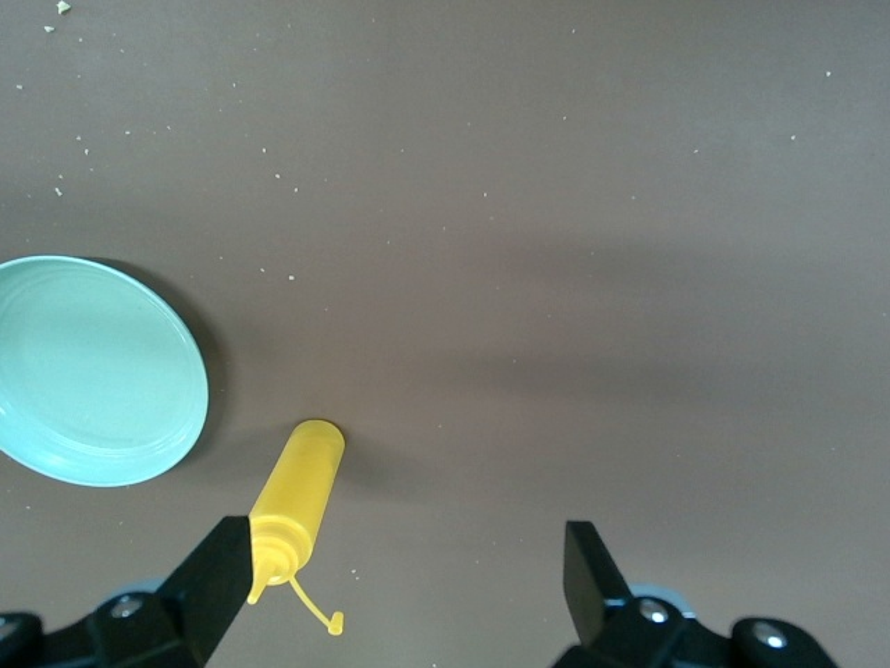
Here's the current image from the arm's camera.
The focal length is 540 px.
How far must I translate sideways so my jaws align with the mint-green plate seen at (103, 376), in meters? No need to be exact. It's 0.27 meters left.
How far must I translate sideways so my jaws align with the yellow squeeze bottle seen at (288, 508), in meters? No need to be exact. It's 0.09 meters left.
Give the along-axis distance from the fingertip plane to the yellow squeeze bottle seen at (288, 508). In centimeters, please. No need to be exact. Close to 19 centimeters.
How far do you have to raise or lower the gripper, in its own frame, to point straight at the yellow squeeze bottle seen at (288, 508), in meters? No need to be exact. Shift 0.08 meters down.
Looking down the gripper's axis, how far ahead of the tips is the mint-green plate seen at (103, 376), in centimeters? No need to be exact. Close to 28 centimeters.
